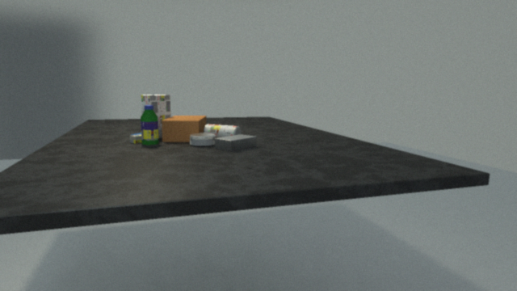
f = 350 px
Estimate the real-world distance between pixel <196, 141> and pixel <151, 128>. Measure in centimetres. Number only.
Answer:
16.2
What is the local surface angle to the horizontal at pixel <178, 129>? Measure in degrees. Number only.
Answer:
90
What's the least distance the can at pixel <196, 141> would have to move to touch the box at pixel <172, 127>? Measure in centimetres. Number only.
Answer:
2.0
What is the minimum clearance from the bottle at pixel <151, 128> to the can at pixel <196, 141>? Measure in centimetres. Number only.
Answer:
11.1
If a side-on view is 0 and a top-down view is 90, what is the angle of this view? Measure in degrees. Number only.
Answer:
10
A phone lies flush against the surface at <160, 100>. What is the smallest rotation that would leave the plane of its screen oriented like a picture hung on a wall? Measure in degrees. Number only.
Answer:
0
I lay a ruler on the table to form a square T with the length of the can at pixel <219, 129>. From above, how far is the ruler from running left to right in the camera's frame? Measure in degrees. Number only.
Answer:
65
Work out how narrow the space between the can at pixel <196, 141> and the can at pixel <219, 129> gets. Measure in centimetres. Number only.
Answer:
6.5
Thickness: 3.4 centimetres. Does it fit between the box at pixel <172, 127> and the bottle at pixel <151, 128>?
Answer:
No.
